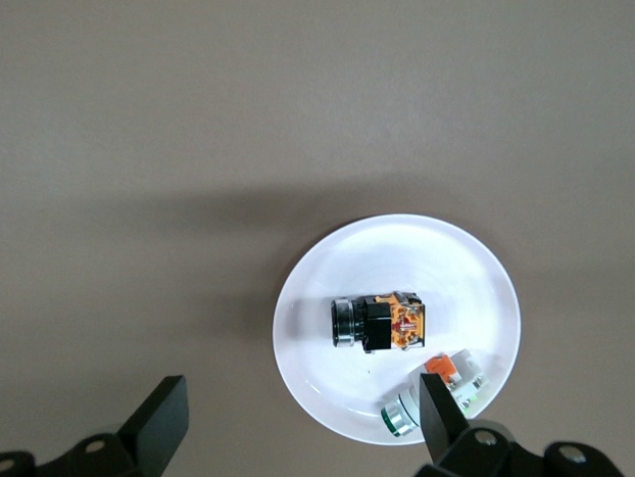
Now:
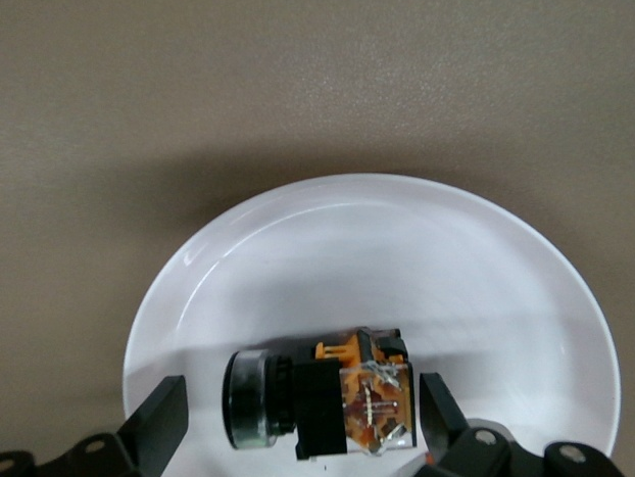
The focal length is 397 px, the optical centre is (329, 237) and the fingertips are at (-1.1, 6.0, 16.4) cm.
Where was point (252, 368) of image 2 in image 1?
[346, 306]
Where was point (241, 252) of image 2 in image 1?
[337, 250]
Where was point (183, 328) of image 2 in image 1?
[305, 287]
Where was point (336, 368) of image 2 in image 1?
[388, 306]
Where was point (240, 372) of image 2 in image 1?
[341, 308]
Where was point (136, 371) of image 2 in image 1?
[281, 307]
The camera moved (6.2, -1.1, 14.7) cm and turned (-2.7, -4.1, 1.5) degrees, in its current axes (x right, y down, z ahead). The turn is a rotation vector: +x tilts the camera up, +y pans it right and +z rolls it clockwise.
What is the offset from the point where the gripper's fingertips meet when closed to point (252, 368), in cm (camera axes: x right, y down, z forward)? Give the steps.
Same point in image 1: (346, 306)
Lens distortion: small
Without the rotation = (346, 306) rotated by (2.7, 4.1, -1.5) degrees = (376, 286)
Shift in x = 376 - 252 = 124 px
Pixels from centre = 376 - 329 = 47 px
Depth = (focal length * move right - pixels from centre * move ahead) / shift = (397 * 6.2 - 47 * 14.7) / 124 = (2461.4 - 690.9) / 124 = 1770.5 / 124 = 14.3 cm
Right of the camera = (x - centre x) * depth / focal length = (252 - 329) * 14.3 / 397 = -2.8 cm
Down from the camera = (y - centre y) * depth / focal length = (368 - 237) * 14.3 / 397 = 4.7 cm
Offset = (right, down, depth) - fingertips = (-2.8, 4.7, 14.3) - (-1.1, 6.0, 16.4) = (-1.7, -1.3, -2.1) cm
Between the fingers? maybe
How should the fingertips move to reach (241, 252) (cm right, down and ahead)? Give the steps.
Same point in image 1: (337, 250)
Lens distortion: small
Without the rotation = (337, 250) rotated by (2.7, 4.1, -1.5) degrees = (366, 231)
Shift in x = 366 - 241 = 125 px
Pixels from centre = 366 - 329 = 37 px
Depth = (focal length * move right - pixels from centre * move ahead) / shift = (397 * 6.2 - 37 * 14.7) / 125 = (2461.4 - 543.9) / 125 = 1917.5 / 125 = 15.3 cm
Right of the camera = (x - centre x) * depth / focal length = (241 - 329) * 15.3 / 397 = -3.4 cm
Down from the camera = (y - centre y) * depth / focal length = (252 - 237) * 15.3 / 397 = 0.6 cm
Offset = (right, down, depth) - fingertips = (-3.4, 0.6, 15.3) - (-1.1, 6.0, 16.4) = (-2.3, -5.4, -1.1) cm
Between the fingers? no
